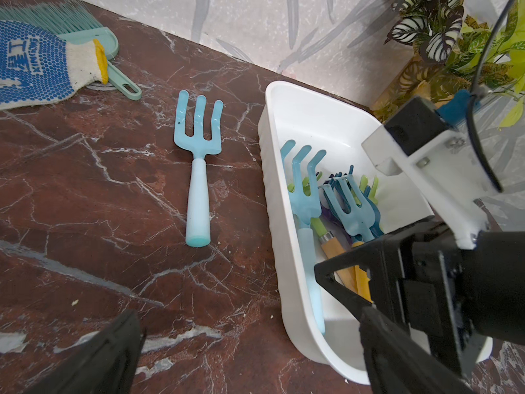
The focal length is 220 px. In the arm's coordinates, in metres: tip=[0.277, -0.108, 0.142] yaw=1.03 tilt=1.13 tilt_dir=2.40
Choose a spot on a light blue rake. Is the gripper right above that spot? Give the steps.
Light blue rake: at (305, 209)
Where the gripper would land: (192, 343)
Offset right in the image ≈ 0.114 m
Offset up in the image ≈ 0.131 m
Image right, in the arm's axes = (cos(yaw), sin(yaw)) = (cos(1.03), sin(1.03)) = (0.515, 0.857)
Image up, in the arm's axes = (-sin(yaw), cos(yaw)) = (-0.857, 0.515)
Move = offset right × image right + offset up × image up = 0.114 × (0.515, 0.857) + 0.131 × (-0.857, 0.515) = (-0.054, 0.165) m
New position = tip + move = (0.277, -0.108) + (-0.054, 0.165) = (0.223, 0.057) m
Length of the move = √((-0.054)² + 0.165²) = 0.174 m
Lined up (within 0.02 m)? 0.174 ≥ 0.02, so no
